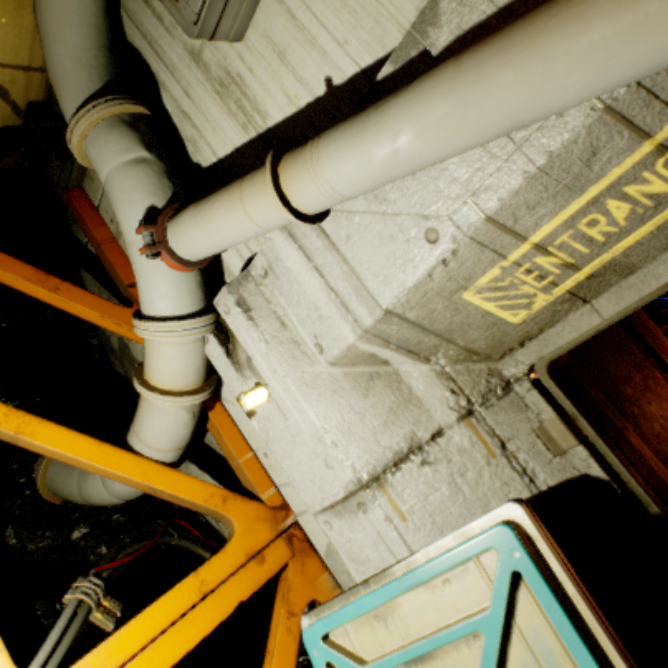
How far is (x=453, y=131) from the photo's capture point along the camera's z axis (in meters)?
2.01

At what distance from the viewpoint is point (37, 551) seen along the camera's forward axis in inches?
199

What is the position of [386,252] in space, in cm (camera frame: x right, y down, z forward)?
(27, -43, 277)

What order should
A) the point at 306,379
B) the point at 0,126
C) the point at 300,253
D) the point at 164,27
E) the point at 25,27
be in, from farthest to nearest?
the point at 0,126, the point at 25,27, the point at 164,27, the point at 306,379, the point at 300,253

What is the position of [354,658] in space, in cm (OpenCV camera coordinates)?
(11, 181, 308)

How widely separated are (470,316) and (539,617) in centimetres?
147

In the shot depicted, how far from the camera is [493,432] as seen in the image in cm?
318

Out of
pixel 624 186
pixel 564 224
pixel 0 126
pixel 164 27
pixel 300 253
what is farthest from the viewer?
pixel 0 126

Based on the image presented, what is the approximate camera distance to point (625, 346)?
13.2ft

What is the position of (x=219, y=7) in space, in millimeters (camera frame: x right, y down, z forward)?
(-668, -1895, 2936)

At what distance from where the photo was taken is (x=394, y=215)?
8.74ft

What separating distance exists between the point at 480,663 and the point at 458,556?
1.58 ft

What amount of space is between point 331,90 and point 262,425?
2.25 meters

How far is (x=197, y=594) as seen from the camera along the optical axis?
3872 mm

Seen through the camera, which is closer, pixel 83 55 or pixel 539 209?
pixel 539 209

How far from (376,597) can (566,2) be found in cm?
287

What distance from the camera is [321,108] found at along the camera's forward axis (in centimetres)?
308

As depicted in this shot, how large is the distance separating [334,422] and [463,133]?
194cm

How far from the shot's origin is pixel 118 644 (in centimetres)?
346

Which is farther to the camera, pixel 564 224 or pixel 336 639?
pixel 336 639

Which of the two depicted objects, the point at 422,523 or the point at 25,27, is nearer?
the point at 422,523

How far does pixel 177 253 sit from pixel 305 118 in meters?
1.22

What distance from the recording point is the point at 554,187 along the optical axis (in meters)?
2.24
